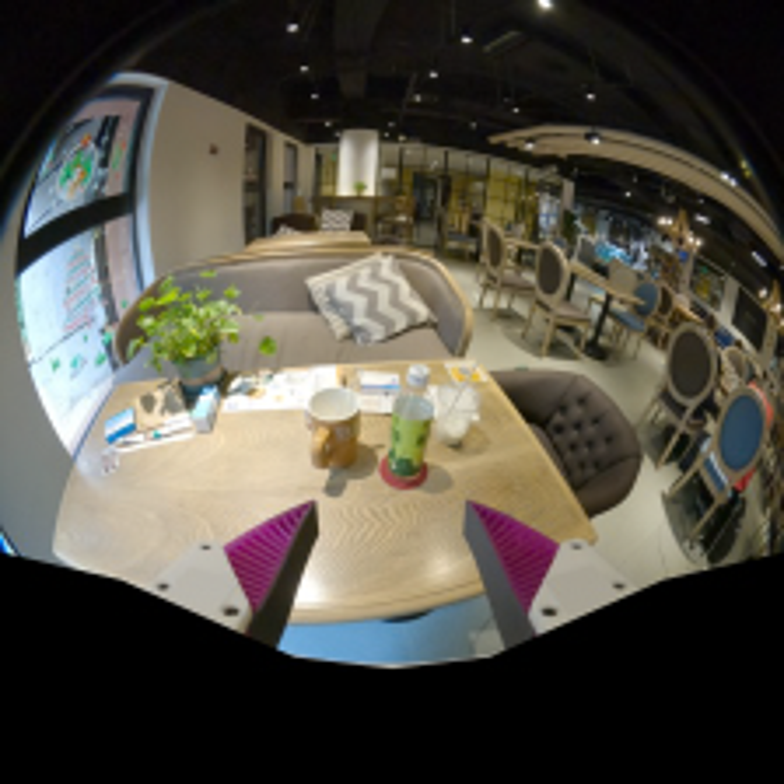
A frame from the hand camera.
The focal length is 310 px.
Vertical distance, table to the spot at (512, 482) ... 0.0 cm.
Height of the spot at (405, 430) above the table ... 12.9 cm.
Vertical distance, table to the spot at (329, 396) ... 11.6 cm.
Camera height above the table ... 44.7 cm.
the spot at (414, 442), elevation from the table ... 10.5 cm.
